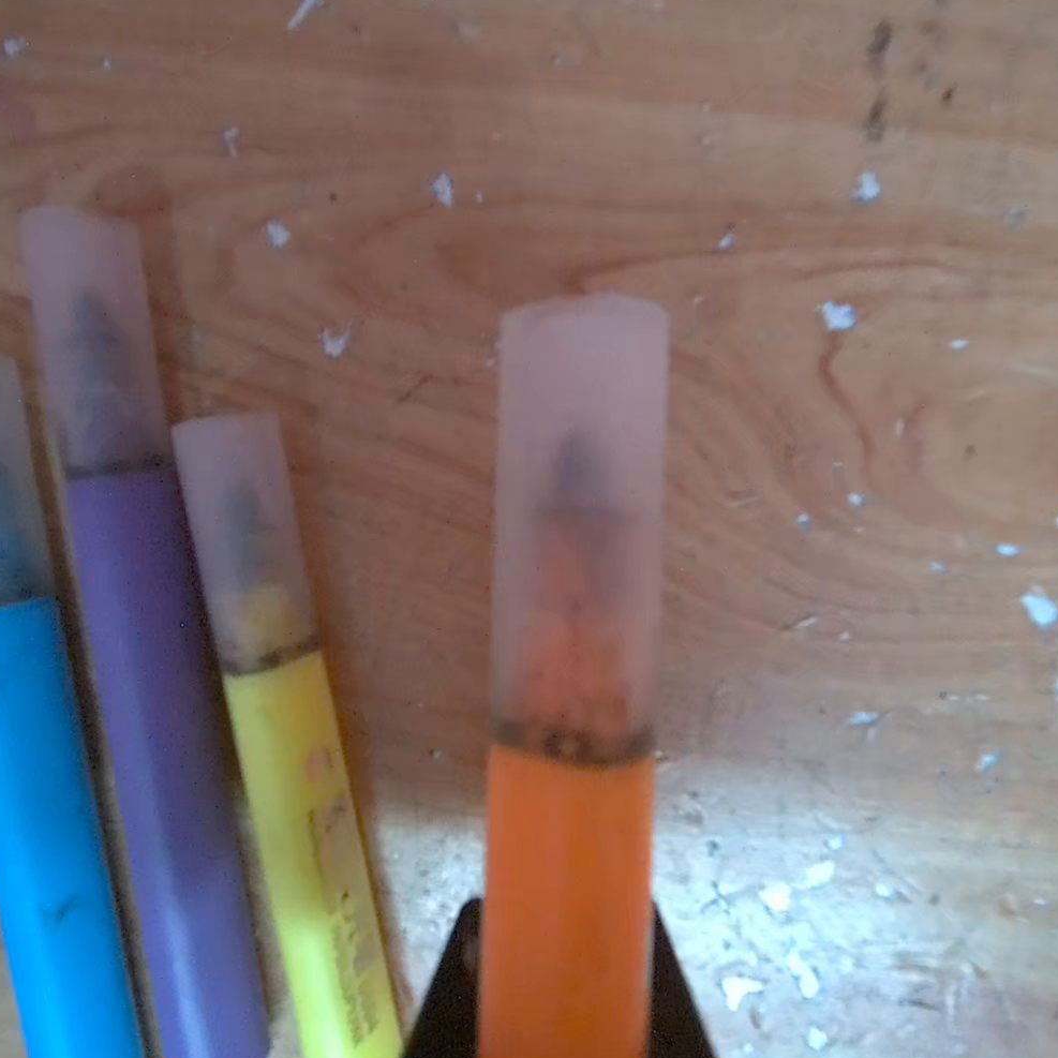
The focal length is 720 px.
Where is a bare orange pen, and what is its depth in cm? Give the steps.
Pixel: (548, 940)
Edges: (495, 742), (652, 747)
Span in the image = sqrt((652 - 495)^2 + (747 - 742)^2) = 157 px
Physical span ≈ 1.3 cm
Distance = focal length * physical span / span in the image = 720 * 1.3 / 157 = 6.0 cm
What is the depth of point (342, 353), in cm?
11.6
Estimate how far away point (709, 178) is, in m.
0.111
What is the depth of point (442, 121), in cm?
11.2
